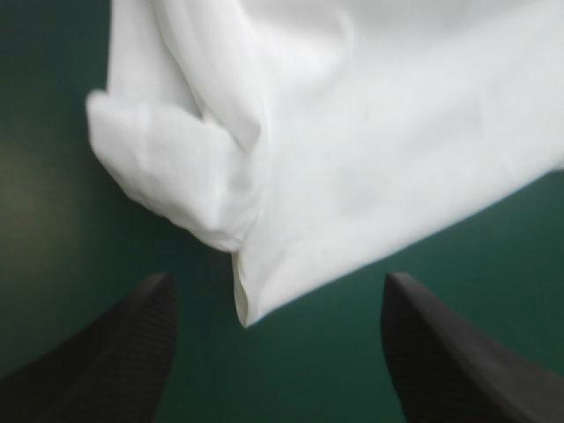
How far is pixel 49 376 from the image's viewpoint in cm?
7.0

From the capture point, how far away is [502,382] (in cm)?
6.9

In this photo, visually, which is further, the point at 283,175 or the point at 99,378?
the point at 283,175

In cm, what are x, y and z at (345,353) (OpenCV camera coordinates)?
(3.8, 9.3, 24.9)

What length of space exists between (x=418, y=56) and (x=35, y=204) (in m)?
0.199

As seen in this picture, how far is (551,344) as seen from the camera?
27.0 cm

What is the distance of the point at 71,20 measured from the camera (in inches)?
7.35

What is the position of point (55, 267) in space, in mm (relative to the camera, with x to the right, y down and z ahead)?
(-108, 38, 213)

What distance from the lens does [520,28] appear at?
0.752ft

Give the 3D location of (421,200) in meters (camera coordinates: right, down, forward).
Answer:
(0.076, 0.006, 0.232)

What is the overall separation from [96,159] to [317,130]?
106 mm

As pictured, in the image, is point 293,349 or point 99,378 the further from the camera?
point 293,349

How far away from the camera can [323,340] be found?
0.245 metres

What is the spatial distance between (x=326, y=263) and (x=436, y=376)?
0.143 meters

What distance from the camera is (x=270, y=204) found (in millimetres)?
217

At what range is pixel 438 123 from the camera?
22.7 centimetres

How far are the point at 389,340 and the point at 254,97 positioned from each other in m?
0.127

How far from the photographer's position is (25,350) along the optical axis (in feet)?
0.720

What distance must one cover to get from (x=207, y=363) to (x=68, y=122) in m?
0.141

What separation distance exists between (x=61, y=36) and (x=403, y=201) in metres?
0.179
